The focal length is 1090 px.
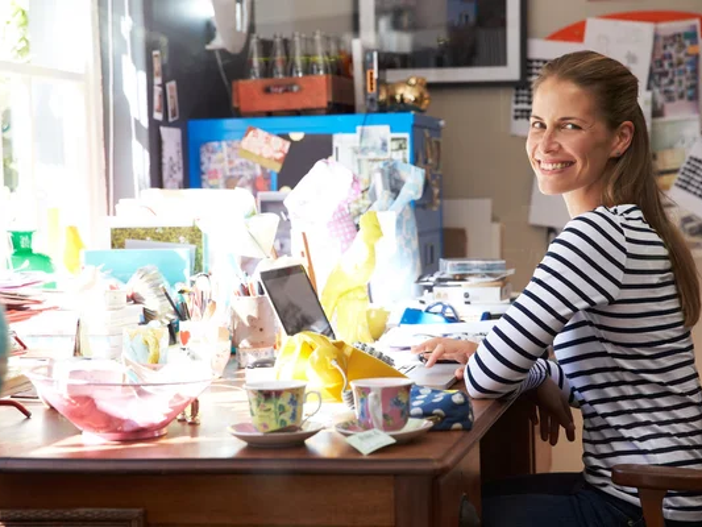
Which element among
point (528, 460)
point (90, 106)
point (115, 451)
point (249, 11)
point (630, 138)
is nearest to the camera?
point (115, 451)

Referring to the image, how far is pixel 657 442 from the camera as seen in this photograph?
1779 mm

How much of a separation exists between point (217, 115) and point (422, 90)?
75cm

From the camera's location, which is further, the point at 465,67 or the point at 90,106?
the point at 465,67

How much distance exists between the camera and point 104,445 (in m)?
1.51

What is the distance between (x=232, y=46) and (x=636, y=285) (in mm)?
2302

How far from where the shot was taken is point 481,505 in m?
1.83

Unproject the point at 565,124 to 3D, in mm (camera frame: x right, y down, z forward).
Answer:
(389, -252, 1972)

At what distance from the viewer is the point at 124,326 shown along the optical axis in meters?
2.09

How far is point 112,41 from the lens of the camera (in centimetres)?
313

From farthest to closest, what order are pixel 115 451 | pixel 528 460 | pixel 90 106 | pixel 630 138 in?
1. pixel 90 106
2. pixel 528 460
3. pixel 630 138
4. pixel 115 451

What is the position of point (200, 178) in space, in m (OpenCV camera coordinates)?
(-0.49, -0.28, 3.57)

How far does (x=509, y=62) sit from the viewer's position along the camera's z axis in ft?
13.4

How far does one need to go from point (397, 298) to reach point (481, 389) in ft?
4.26

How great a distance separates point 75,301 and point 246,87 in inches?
60.0

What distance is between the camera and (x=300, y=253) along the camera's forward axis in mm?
2691

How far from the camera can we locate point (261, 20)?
13.3 ft

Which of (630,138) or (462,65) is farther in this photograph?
(462,65)

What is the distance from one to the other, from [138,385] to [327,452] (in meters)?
0.28

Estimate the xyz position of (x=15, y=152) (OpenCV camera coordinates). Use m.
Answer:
(-0.86, -0.28, 2.77)

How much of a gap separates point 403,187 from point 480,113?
1.05m

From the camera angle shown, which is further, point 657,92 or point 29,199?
point 657,92

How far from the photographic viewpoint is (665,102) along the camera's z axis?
4.06 m
